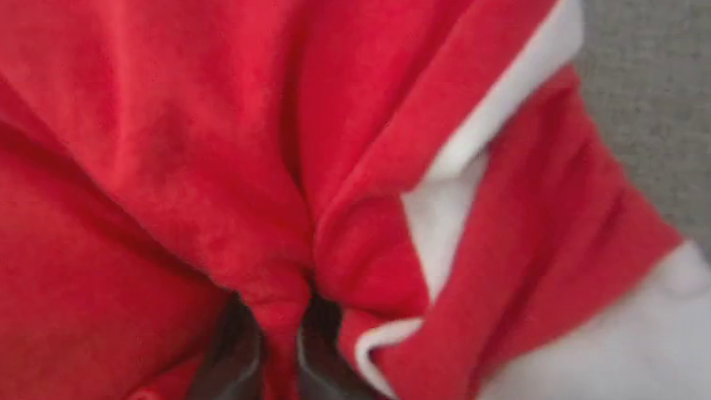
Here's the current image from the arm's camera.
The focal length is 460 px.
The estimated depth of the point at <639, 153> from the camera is 0.102m.
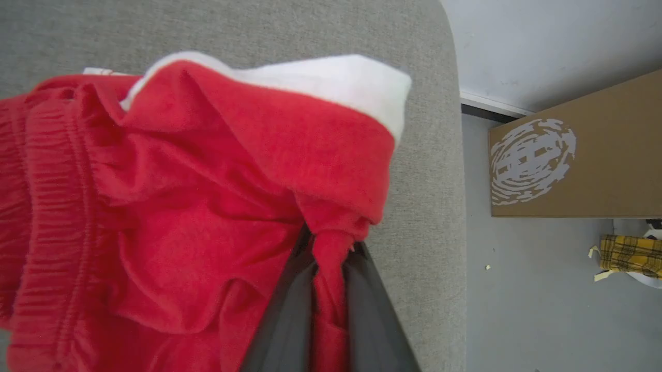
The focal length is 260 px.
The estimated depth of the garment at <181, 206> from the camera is 0.115m.
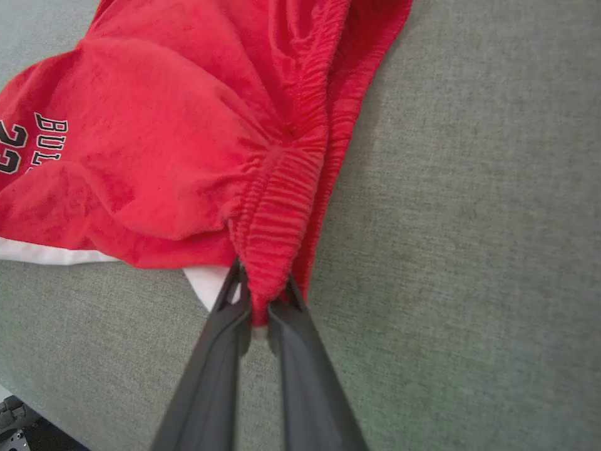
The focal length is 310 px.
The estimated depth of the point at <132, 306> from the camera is 0.157m.
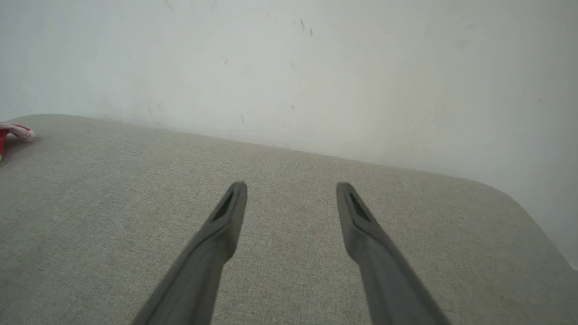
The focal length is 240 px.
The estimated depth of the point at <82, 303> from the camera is 0.203m.
